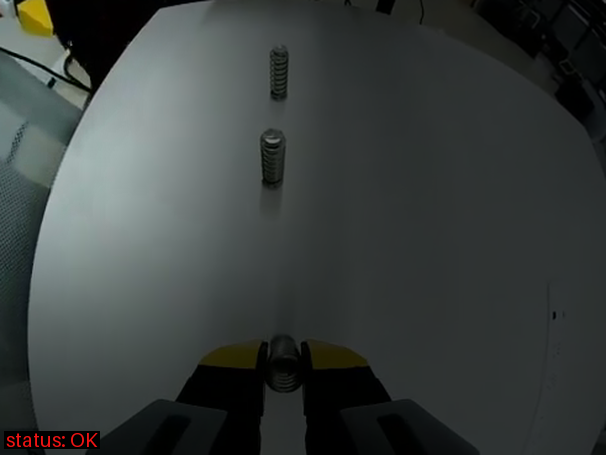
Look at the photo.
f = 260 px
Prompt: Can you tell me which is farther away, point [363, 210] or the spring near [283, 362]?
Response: point [363, 210]

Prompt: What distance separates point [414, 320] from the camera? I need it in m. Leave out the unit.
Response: 0.178

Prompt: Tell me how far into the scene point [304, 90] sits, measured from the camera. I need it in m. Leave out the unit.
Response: 0.235

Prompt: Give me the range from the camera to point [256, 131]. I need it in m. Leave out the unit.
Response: 0.212

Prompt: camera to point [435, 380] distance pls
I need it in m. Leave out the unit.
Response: 0.164

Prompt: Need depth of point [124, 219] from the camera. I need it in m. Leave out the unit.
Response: 0.175

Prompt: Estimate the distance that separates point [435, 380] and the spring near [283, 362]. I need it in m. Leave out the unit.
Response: 0.142

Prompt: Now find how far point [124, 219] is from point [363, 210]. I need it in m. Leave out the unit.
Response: 0.193

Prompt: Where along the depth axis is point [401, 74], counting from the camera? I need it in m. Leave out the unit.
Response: 0.265

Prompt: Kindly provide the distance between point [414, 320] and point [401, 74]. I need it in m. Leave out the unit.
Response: 0.273

